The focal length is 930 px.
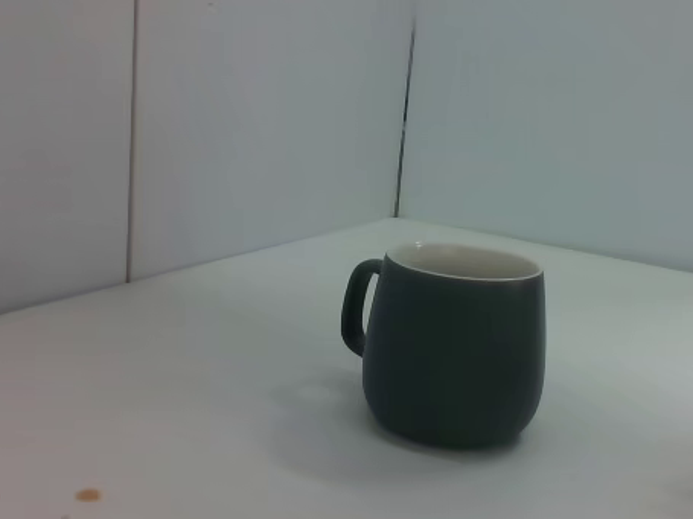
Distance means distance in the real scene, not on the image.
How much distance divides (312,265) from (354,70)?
0.672ft

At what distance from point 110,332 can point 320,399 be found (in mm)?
159

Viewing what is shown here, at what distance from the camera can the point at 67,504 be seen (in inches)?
14.89

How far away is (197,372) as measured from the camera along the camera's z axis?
0.525 m

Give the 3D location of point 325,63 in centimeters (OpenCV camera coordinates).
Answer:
(-1.9, -17.5, 82.0)

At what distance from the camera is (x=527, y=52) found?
878 millimetres

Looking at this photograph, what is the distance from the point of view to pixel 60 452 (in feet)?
1.380

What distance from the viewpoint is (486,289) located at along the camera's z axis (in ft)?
1.418

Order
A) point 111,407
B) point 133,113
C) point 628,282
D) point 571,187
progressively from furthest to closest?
point 571,187
point 628,282
point 133,113
point 111,407

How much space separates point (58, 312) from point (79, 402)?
0.149m

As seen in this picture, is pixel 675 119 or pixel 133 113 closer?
pixel 133 113

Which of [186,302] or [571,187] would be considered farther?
[571,187]

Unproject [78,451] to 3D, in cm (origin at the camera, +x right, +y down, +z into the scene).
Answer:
(-12.0, 8.6, 42.3)

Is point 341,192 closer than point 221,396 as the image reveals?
No

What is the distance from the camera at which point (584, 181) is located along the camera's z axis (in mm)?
871

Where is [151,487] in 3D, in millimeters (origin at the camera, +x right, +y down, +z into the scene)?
(-82, 96, 395)

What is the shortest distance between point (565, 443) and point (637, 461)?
35 millimetres

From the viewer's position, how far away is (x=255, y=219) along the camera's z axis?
788 mm

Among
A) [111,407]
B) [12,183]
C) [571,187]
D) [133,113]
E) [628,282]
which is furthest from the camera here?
[571,187]

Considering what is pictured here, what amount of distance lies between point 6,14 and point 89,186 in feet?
0.417

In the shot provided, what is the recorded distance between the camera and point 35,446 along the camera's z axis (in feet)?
1.391

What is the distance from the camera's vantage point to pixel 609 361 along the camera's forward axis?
59.0 cm

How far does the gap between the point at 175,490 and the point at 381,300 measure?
136 mm
